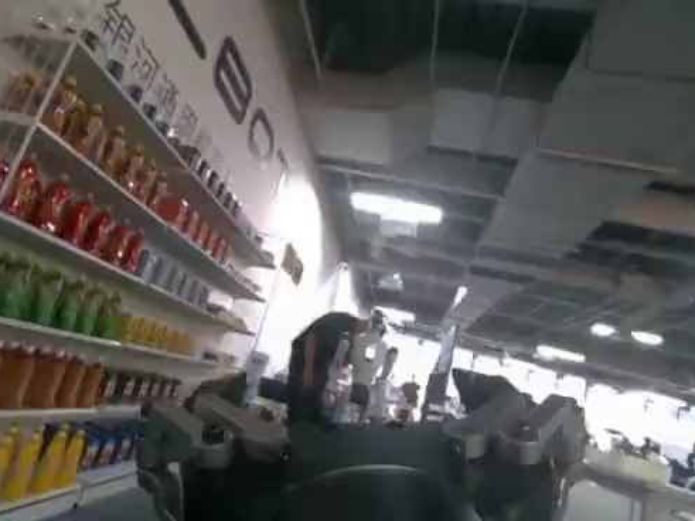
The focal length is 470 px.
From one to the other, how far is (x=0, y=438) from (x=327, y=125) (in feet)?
13.648

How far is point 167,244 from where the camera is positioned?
8.850 feet

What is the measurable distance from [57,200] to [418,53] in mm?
3871

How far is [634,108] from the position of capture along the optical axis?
138.04 inches

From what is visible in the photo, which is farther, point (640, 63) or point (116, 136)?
point (640, 63)

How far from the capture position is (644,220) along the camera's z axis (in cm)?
519.6

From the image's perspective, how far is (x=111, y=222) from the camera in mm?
2027

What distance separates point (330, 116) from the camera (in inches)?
192.58

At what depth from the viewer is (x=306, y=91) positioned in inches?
190.71

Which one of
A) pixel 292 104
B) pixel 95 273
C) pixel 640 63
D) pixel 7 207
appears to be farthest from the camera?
pixel 292 104

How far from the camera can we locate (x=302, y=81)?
16.019 feet

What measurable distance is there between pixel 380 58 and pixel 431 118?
31.47 inches

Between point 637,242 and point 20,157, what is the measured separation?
6.458 m

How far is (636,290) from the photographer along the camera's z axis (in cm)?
641.5

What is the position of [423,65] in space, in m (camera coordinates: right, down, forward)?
(0.740, -1.894, 4.622)

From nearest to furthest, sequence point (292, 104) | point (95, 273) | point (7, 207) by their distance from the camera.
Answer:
point (7, 207), point (95, 273), point (292, 104)

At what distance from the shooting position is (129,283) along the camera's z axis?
231.6cm

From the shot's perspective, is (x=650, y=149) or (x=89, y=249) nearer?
(x=89, y=249)

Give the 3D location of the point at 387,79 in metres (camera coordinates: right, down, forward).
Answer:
(0.386, -1.780, 4.676)

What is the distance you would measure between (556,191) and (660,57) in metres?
1.918

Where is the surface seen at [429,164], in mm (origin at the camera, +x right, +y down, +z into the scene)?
(1013, -1184, 5890)

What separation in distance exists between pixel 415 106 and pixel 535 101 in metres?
1.085

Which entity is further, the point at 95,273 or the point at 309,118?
the point at 309,118
